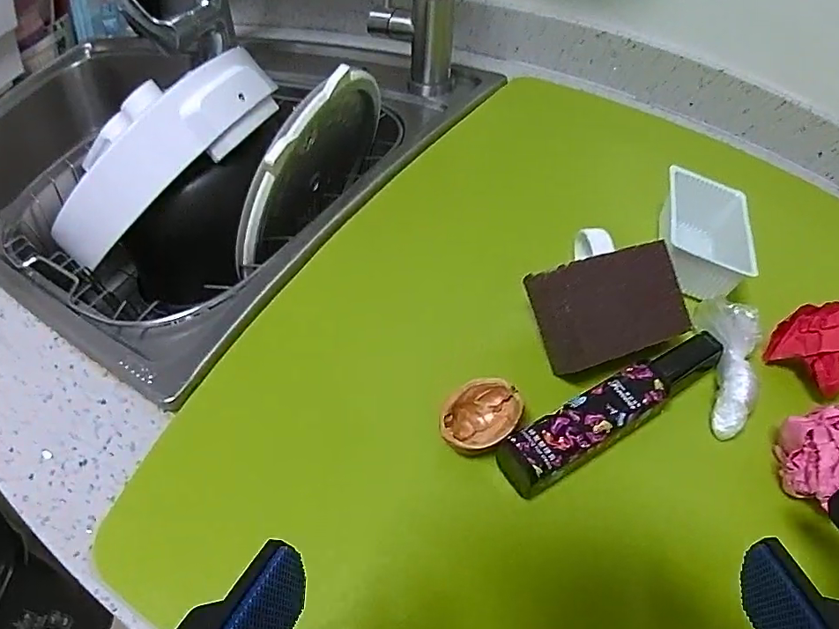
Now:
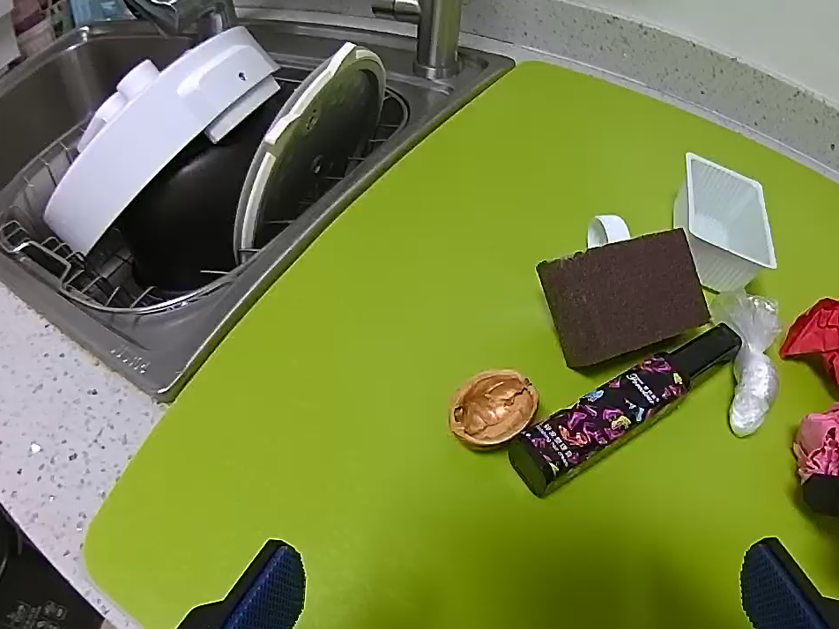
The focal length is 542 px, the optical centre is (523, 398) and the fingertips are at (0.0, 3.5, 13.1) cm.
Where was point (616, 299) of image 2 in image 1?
[599, 309]
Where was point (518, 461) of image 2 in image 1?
[505, 464]
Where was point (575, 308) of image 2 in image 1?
[559, 318]
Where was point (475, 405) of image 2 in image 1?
[465, 412]
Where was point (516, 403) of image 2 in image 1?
[503, 410]
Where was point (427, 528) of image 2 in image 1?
[420, 529]
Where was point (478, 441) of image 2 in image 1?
[466, 446]
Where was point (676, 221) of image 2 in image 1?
[659, 232]
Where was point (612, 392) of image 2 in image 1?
[595, 398]
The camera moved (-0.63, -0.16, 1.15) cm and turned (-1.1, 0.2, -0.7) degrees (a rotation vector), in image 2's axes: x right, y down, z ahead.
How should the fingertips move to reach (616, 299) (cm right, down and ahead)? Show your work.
In image 1: (599, 309)
Lens distortion: small
Without the rotation = (599, 309) rotated by (1.1, -0.2, 0.7) degrees = (598, 299)
Shift in x = 598 - 616 = -18 px
Pixels from centre = 598 - 523 = 75 px
Depth = (focal length × move right - pixels from centre × move ahead) / shift = (542 × (-0.63) - 75 × 1.15) / (-18) = (-341.46 - 86.25) / (-18) = -427.71 / (-18) = 23.8 cm
Right of the camera ≈ 4.2 cm
Down from the camera ≈ -4.4 cm
From the fingertips = (right, down, depth) - fingertips = (4.2, -4.4, 23.8) - (0.0, 3.5, 13.1) = (4.2, -7.9, 10.7) cm
Would closing now pinch that exact spot? no
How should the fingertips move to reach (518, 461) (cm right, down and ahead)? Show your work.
In image 1: (505, 464)
Lens distortion: small
Without the rotation = (505, 464) rotated by (1.1, -0.2, 0.7) degrees = (502, 453)
Shift in x = 502 - 518 = -16 px
Pixels from centre = 502 - 523 = -21 px
Depth = (focal length × move right - pixels from centre × move ahead) / shift = (542 × (-0.63) - (-21) × 1.15) / (-16) = (-341.46 - (-24.15)) / (-16) = -317.31 / (-16) = 19.8 cm
Right of the camera = (x - centre x) × depth / focal length = (518 - 523) × 19.8 / 542 = -0.2 cm
Down from the camera = (y - centre y) × depth / focal length = (461 - 398) × 19.8 / 542 = 2.3 cm
From the fingertips = (right, down, depth) - fingertips = (-0.2, 2.3, 19.8) - (0.0, 3.5, 13.1) = (-0.2, -1.2, 6.7) cm
Would closing now pinch that exact spot? no
